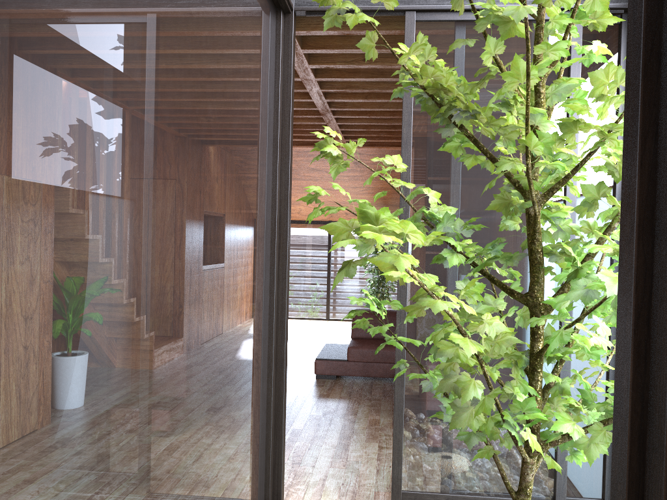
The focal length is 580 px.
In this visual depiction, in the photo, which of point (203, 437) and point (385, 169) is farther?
point (385, 169)

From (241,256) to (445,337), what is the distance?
85cm

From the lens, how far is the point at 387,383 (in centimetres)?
509

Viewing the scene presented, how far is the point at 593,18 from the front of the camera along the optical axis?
1.54 metres

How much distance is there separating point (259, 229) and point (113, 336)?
1.26 meters

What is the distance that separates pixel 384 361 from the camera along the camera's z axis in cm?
510

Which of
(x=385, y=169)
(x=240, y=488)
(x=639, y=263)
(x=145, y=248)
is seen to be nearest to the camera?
(x=639, y=263)

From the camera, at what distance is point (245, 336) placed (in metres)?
2.21

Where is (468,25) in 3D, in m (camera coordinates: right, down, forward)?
(0.56, -1.01, 2.57)

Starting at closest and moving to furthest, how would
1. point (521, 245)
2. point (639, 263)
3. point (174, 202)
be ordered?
point (639, 263) → point (174, 202) → point (521, 245)

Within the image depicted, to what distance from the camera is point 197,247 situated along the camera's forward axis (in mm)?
1633

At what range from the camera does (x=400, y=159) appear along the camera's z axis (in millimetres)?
2030

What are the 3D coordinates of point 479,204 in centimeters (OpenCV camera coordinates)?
(61, -22, 258)

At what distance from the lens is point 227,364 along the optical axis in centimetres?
196

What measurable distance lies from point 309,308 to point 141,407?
7.79m

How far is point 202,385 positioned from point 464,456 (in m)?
1.41

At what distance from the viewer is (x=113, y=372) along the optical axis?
1162 mm

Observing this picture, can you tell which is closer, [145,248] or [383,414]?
[145,248]

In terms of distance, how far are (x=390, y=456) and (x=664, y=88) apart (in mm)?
3115

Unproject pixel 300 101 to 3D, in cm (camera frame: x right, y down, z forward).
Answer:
(-32, -115, 438)

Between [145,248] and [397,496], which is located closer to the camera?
[145,248]

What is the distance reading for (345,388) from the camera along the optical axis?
4848 millimetres

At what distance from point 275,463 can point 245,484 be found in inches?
15.9
